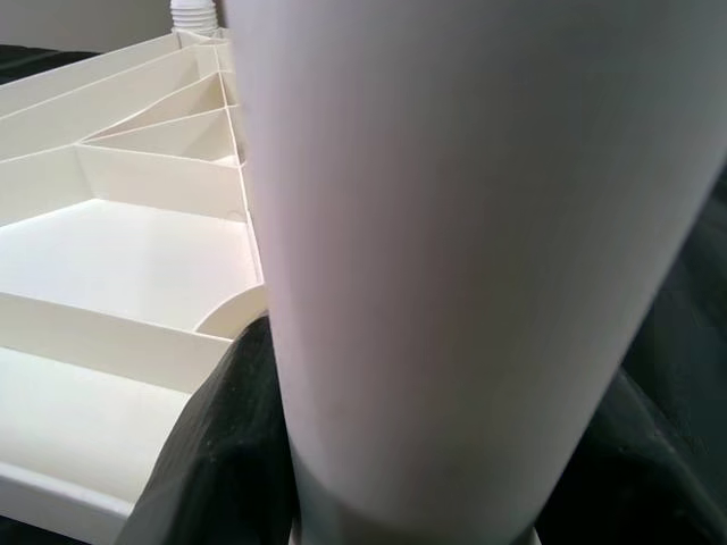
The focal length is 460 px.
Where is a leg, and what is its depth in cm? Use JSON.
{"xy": [454, 226], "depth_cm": 4.6}
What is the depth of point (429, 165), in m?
0.043
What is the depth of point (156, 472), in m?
0.057
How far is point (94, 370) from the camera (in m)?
0.154
